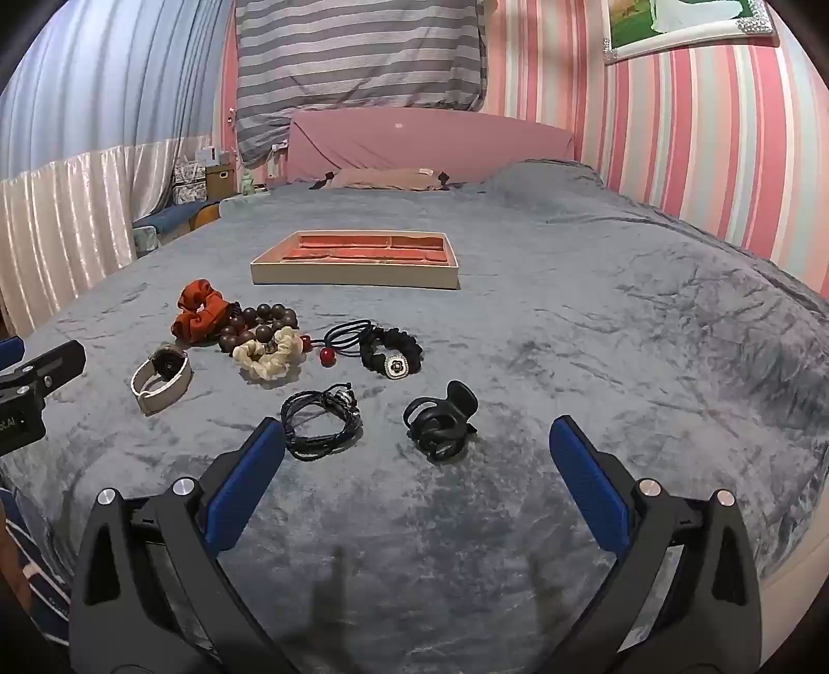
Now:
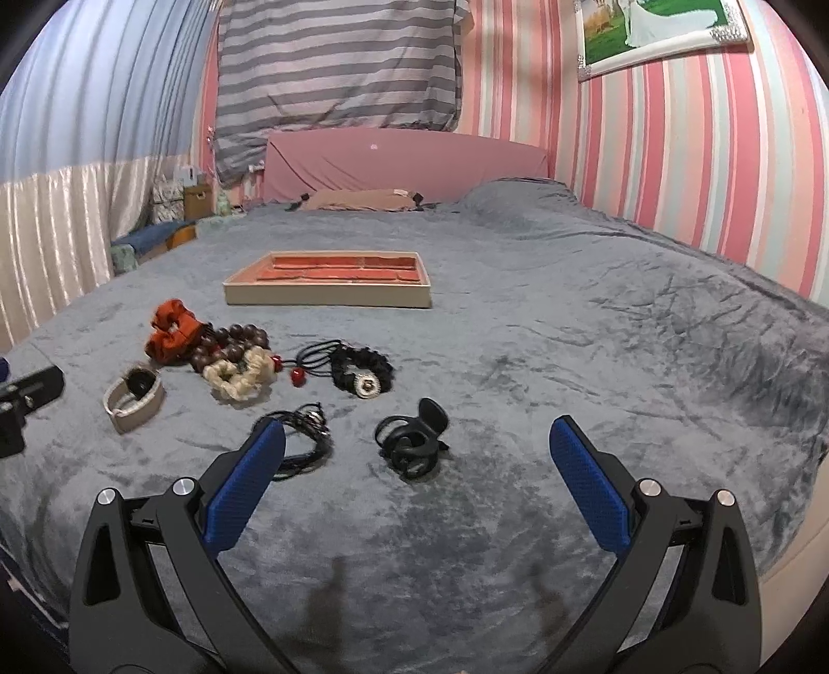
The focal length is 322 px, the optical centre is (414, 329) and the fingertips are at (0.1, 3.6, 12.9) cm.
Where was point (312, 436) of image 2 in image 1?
[342, 416]
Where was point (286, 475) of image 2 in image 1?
[316, 455]
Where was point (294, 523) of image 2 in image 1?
[323, 503]
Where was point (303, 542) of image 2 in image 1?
[333, 521]
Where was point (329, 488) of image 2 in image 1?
[359, 468]
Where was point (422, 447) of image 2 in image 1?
[450, 429]
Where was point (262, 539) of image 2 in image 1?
[292, 519]
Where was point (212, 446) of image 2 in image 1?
[243, 426]
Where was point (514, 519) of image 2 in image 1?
[537, 504]
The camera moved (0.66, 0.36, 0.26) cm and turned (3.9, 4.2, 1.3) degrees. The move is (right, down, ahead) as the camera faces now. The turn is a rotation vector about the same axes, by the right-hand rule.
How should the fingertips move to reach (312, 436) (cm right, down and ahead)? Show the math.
Match in image 1: (342, 416)
Lens distortion: small
Corrected for the turn = (342, 416) rotated by (-3.9, -4.2, -1.3) degrees = (317, 444)
Parallax in y = 444 - 436 = 8 px, too small to triangulate
Depth by eye ~ 23.7 cm
Right of the camera ~ -8.2 cm
Down from the camera ~ 8.5 cm
Offset = (right, down, depth) - fingertips = (-8.2, 8.5, 23.7) - (0.1, 3.6, 12.9) = (-8.3, 4.9, 10.8) cm
If I closed now, would that point be between the fingertips? no
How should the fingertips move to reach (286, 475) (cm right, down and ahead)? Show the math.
Match in image 1: (316, 455)
Lens distortion: too large to triangulate
Depth by eye ~ 19.2 cm
Right of the camera ~ -8.8 cm
Down from the camera ~ 10.0 cm
Offset = (right, down, depth) - fingertips = (-8.8, 10.0, 19.2) - (0.1, 3.6, 12.9) = (-8.9, 6.4, 6.3) cm
If I closed now, would that point be between the fingertips? no
